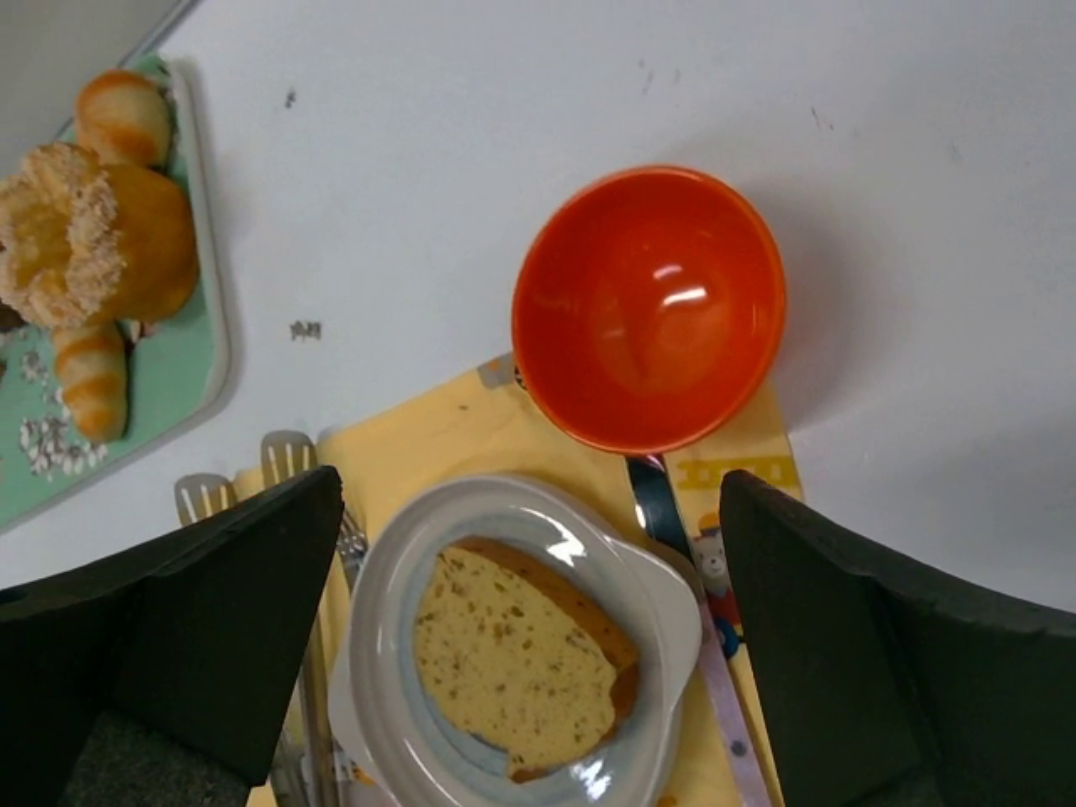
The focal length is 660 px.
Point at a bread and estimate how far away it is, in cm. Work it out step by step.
Pixel: (528, 668)
Endpoints: (430, 578), (606, 739)
Apparent size = √((606 − 430)² + (739 − 578)²) = 239 px
True size ≈ 10.9 cm
Distance from the camera = focal length × true size / apparent size = 660 × 10.9 / 239 = 30.1 cm
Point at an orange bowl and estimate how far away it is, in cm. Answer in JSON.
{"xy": [648, 303], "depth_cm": 27.9}
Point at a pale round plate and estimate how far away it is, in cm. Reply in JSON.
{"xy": [390, 727], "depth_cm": 35.1}
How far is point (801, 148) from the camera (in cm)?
28.0
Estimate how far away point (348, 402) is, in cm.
40.2
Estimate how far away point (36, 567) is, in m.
0.584
